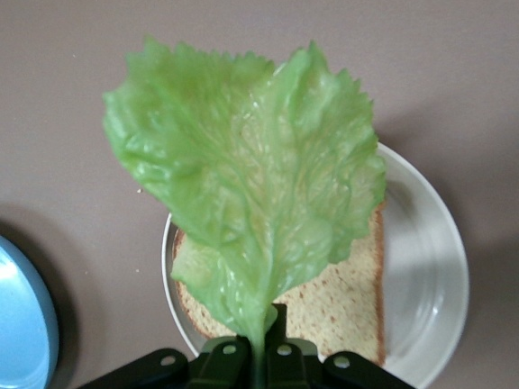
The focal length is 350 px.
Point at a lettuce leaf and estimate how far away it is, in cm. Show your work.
Position in the image: (244, 187)
Edges: (128, 71), (347, 255)
Apparent size = sqrt((347 - 128)^2 + (255 - 71)^2) = 286 px
Physical size ≈ 10.9 cm
Depth = focal length * physical size / apparent size = 350 * 10.9 / 286 = 13.3 cm
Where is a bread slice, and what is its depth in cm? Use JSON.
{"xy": [342, 309], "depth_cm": 21.9}
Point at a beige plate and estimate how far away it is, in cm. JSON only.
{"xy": [432, 278], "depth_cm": 21.1}
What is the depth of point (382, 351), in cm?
22.0
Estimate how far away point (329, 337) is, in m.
0.22
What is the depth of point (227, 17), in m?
0.24
